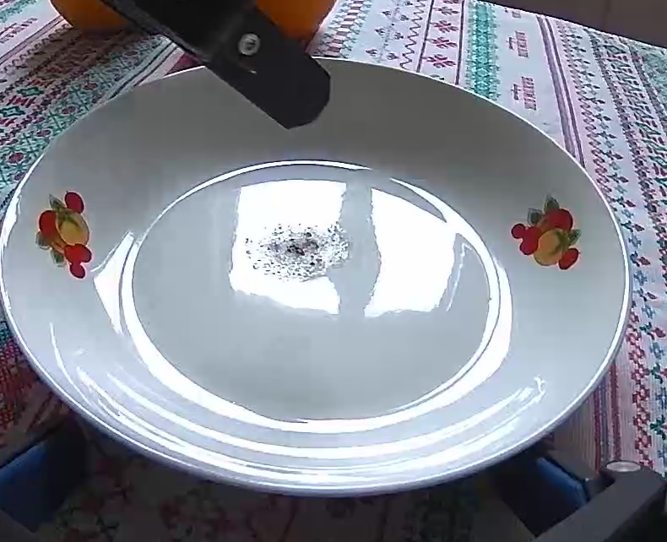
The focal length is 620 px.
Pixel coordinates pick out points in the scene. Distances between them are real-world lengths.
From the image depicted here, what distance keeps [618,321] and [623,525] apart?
0.232 feet

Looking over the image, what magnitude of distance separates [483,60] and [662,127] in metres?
0.108

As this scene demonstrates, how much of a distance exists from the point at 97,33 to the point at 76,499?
0.961 feet

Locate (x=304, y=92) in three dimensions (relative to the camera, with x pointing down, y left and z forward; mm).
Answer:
(-44, 7, 152)

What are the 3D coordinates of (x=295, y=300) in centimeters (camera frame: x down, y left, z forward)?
(0.9, 1.1, 18.7)

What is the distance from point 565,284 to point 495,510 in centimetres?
7.0

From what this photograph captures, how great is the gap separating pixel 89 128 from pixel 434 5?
0.284m

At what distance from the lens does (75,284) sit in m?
0.170

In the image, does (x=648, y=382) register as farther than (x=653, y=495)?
Yes

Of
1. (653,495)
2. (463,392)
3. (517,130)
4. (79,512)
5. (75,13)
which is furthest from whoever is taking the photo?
(75,13)

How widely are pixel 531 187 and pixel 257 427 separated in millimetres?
123

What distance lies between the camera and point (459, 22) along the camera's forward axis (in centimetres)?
38.0

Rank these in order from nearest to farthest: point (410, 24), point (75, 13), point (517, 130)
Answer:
point (517, 130)
point (75, 13)
point (410, 24)

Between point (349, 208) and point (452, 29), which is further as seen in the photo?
point (452, 29)

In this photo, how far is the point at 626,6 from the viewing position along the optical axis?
85.9 cm

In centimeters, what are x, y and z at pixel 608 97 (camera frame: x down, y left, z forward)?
(-9.6, -15.4, 31.8)

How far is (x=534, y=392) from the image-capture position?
0.448ft

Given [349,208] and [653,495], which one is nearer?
[653,495]

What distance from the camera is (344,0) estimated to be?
1.265 feet

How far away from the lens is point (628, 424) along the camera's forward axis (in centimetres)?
16.4

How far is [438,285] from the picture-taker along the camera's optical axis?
0.638 feet

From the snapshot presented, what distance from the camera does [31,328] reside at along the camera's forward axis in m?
0.125

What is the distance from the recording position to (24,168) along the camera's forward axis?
0.234 m
